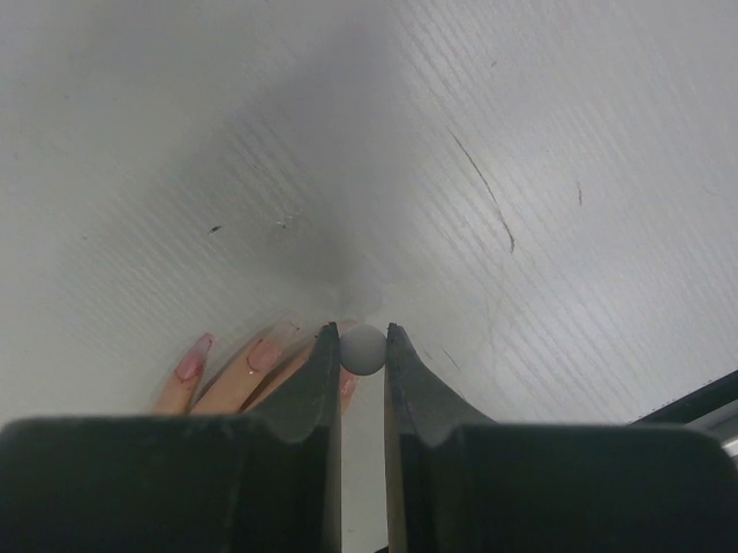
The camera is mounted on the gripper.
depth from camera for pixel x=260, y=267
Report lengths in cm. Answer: 16.7
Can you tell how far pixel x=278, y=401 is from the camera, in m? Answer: 0.085
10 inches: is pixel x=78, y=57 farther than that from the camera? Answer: No
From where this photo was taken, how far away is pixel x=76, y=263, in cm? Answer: 16.6
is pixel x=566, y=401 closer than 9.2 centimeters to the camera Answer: No
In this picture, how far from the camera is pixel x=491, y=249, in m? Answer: 0.164
